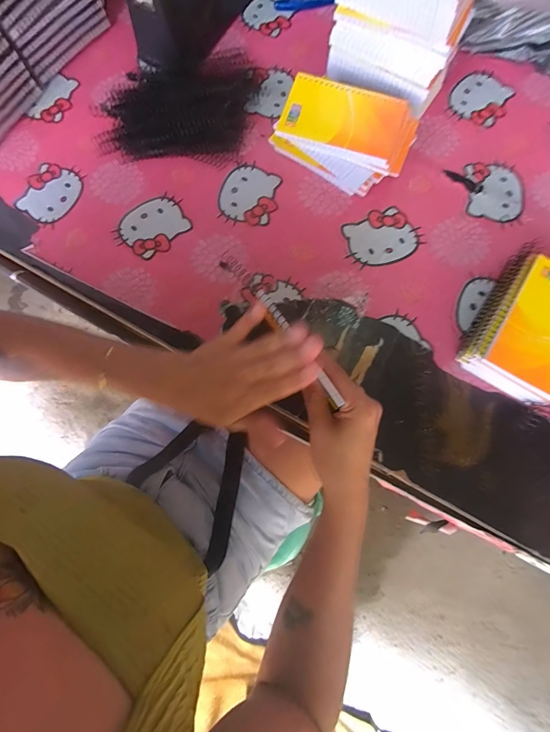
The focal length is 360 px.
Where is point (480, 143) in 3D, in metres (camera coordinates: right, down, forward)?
(0.264, -0.288, 0.460)

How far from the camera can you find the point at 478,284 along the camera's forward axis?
41.6 centimetres

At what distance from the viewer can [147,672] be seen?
19.6 centimetres

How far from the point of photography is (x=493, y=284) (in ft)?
1.360

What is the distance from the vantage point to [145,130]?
17.65 inches

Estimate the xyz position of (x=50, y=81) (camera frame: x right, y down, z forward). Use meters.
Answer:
(-0.308, -0.392, 0.490)

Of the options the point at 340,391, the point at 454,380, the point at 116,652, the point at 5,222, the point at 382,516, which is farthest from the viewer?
the point at 382,516

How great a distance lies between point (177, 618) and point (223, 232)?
38.9 centimetres

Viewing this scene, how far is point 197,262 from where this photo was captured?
1.405 ft

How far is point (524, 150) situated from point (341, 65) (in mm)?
256

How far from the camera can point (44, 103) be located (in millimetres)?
492

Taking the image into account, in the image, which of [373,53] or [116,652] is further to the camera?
[373,53]

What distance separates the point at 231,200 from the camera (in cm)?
44.7

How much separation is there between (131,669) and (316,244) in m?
0.412

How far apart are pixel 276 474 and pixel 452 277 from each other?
1.095ft

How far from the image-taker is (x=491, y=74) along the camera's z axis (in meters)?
0.480

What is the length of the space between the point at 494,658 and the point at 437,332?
128.2cm

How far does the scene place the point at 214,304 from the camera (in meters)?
0.414

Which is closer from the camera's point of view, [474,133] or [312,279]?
[312,279]

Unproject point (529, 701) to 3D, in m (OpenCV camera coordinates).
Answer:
(0.776, 1.027, 1.090)

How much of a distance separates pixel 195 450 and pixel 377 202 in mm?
416

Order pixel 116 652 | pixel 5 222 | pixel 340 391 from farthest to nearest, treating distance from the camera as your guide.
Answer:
pixel 5 222 → pixel 340 391 → pixel 116 652

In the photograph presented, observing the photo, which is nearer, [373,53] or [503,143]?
[373,53]
